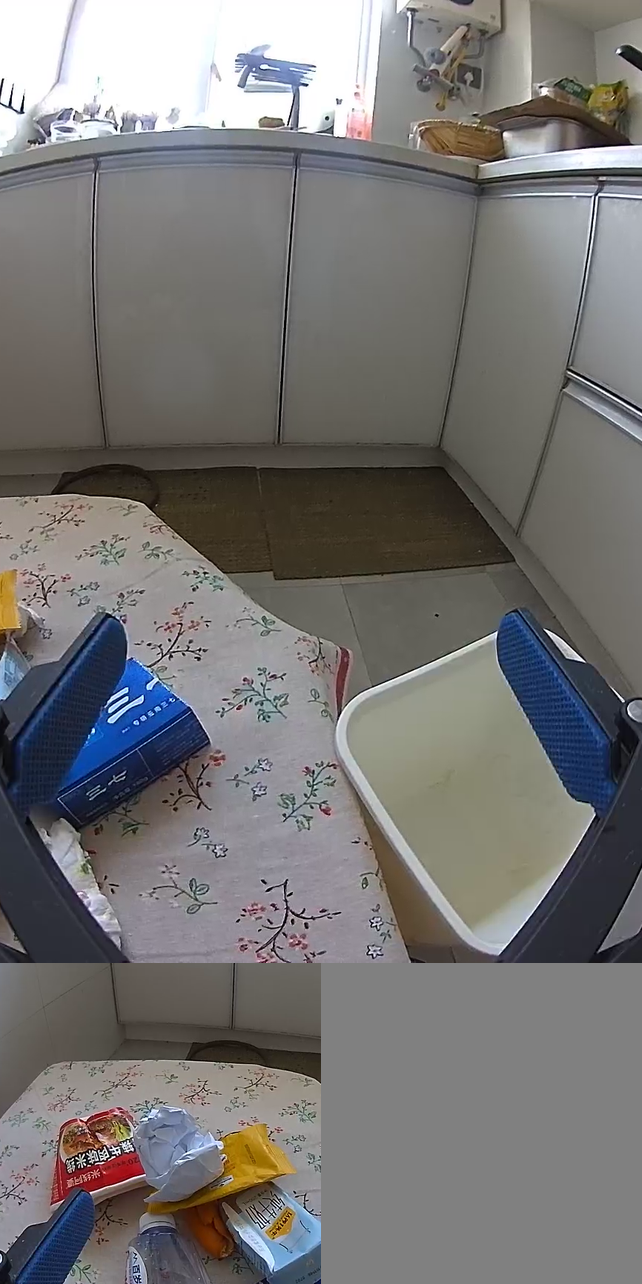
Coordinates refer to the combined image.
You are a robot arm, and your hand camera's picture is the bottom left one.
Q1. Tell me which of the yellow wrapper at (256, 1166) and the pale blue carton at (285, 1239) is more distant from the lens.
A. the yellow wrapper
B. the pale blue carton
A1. A

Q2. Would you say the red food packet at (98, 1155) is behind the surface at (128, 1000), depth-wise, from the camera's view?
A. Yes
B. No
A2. B

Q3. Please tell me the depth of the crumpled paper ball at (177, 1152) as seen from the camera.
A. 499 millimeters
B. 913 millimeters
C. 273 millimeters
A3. C

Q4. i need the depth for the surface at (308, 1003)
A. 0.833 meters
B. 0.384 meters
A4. A

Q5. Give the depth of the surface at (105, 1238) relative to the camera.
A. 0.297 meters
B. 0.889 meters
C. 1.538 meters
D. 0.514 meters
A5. A

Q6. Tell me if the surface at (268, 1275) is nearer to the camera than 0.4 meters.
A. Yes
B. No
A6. A

